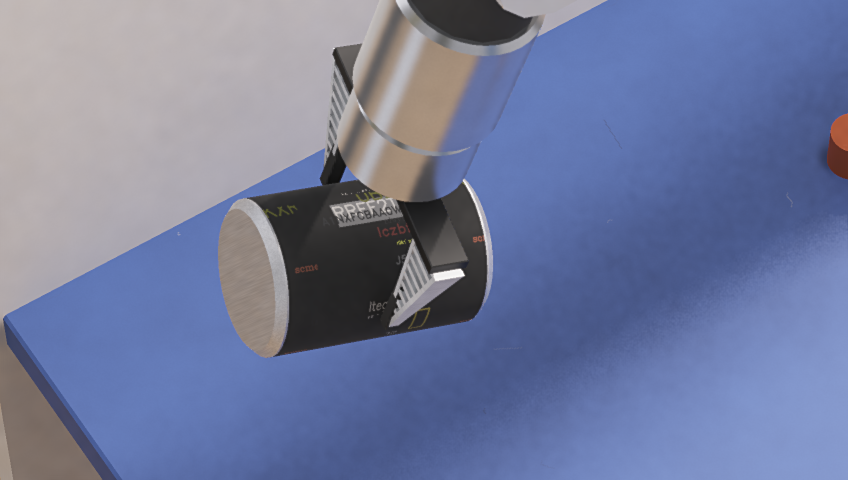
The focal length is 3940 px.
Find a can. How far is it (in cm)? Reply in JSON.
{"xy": [337, 266], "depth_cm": 178.3}
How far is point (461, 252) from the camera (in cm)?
173.6
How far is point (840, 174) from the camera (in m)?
2.220
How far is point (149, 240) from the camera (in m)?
2.199
